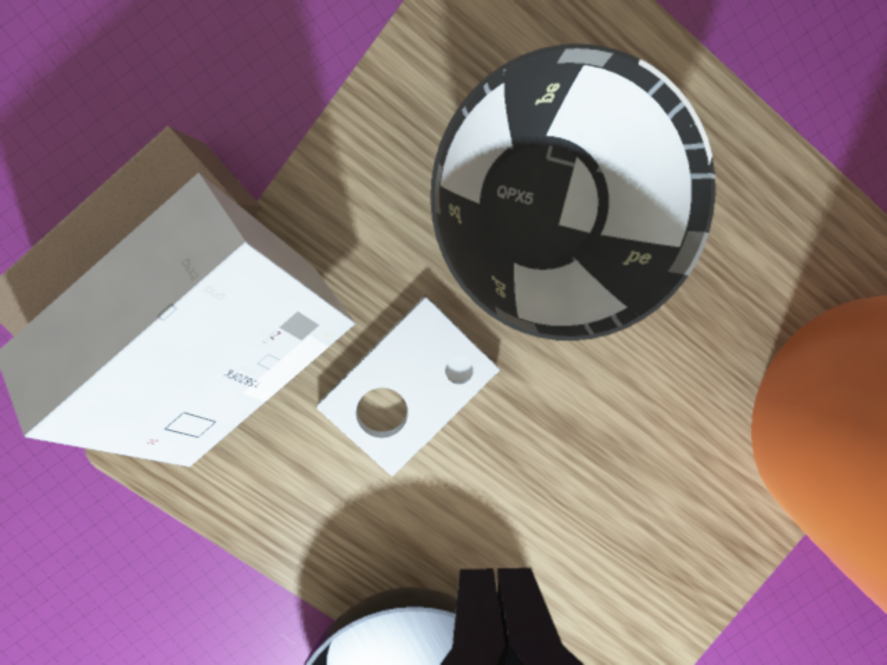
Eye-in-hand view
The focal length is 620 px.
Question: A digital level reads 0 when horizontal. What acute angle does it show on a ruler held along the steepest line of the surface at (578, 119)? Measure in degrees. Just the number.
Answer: 57

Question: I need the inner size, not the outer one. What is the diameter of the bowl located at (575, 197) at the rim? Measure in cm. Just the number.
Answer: 12.7

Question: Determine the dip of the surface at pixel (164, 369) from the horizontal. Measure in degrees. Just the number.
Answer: 54

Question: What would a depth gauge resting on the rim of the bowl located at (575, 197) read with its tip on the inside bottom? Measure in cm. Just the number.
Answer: 6.3

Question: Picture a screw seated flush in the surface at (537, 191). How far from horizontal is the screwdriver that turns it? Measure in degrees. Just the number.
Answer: 90

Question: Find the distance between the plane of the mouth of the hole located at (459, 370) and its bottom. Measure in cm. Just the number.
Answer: 0.5

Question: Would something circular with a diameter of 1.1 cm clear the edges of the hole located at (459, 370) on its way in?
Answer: yes

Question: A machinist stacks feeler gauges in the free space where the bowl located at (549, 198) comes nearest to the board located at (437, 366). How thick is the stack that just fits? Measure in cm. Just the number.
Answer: 3.6

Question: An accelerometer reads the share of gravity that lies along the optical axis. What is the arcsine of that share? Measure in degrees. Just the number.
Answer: 80

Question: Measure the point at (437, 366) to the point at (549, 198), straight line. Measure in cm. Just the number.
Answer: 11.1

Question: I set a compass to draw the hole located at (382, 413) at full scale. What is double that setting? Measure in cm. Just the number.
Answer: 2.9

